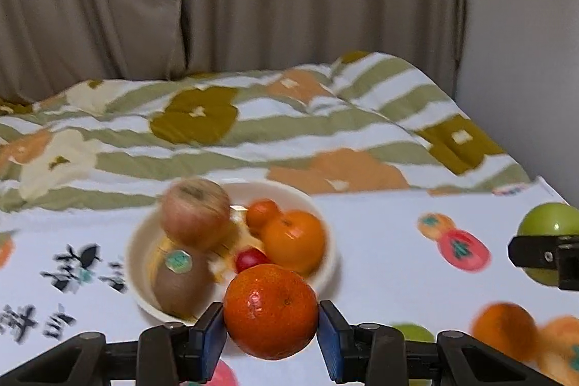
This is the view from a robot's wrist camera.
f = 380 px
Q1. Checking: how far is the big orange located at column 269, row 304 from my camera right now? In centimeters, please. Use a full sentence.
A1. From the viewpoint of this photo, the big orange located at column 269, row 304 is 13.1 cm away.

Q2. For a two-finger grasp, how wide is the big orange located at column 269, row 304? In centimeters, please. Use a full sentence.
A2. The big orange located at column 269, row 304 is roughly 3.4 cm across.

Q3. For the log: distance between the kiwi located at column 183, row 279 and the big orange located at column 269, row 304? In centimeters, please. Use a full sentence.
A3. Going straight from the kiwi located at column 183, row 279 to the big orange located at column 269, row 304 covers 18.3 cm.

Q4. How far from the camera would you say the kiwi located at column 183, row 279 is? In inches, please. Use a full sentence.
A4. Seen from the camera, the kiwi located at column 183, row 279 lies at a depth of 11.8 in.

